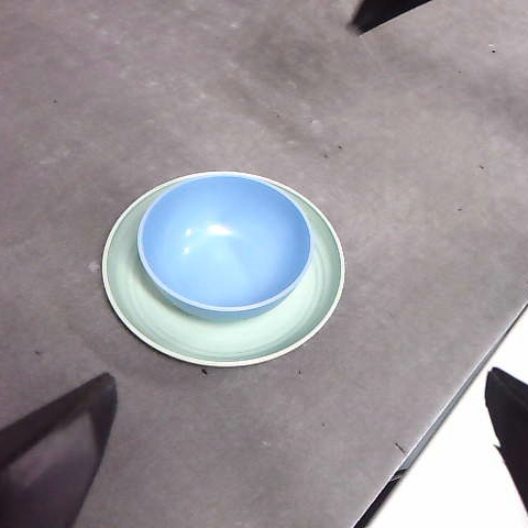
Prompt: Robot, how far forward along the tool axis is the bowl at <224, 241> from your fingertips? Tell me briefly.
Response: 12.9 inches.

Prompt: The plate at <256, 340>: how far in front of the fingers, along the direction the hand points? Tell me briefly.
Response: About 9.9 inches.

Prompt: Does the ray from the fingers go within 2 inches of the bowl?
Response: no

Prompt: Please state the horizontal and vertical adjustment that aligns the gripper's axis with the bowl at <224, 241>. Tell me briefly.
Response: Move 2.9 inches left and 2.7 inches down.

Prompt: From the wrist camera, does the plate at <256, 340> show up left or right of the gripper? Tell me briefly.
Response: My answer: left.

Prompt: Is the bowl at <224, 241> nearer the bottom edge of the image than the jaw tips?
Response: No.

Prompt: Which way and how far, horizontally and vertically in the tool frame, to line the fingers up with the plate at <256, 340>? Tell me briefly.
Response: Move the gripper 1.5 inches left and 5.1 inches down.

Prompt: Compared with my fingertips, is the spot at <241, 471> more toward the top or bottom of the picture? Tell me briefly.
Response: The spot at <241, 471> is nearer the bottom of the picture than the fingertips.

